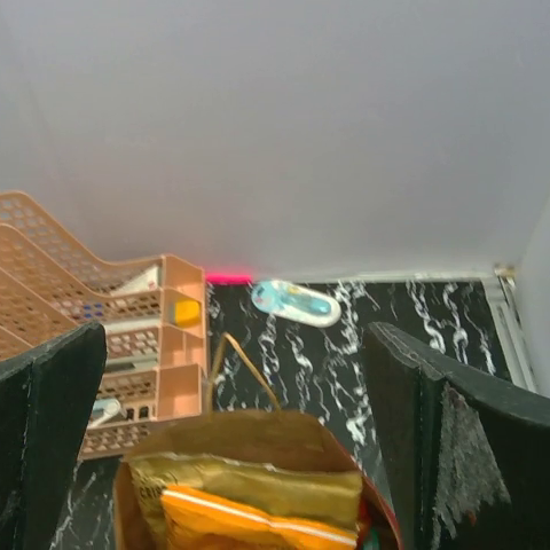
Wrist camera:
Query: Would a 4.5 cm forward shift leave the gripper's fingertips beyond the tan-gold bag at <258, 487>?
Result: yes
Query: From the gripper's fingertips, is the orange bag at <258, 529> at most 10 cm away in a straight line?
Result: no
